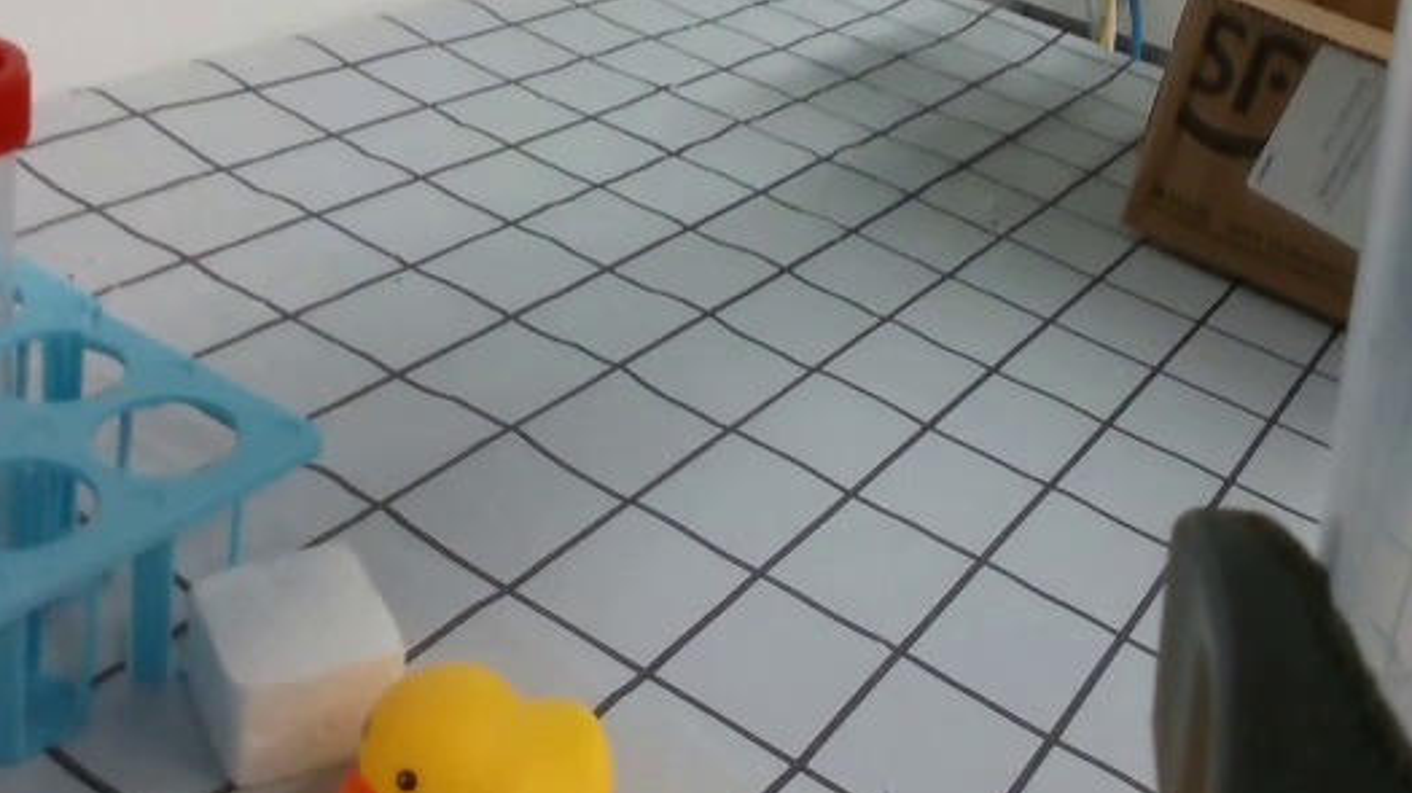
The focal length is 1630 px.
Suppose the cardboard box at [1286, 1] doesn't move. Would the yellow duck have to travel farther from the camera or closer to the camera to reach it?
farther
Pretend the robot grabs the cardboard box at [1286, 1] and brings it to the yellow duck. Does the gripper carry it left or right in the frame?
left
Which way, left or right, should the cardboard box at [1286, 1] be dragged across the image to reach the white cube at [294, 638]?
left
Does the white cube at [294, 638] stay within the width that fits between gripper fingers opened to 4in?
yes
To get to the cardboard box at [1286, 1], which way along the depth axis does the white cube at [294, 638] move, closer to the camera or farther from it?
farther
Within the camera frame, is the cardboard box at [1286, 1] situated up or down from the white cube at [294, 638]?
up
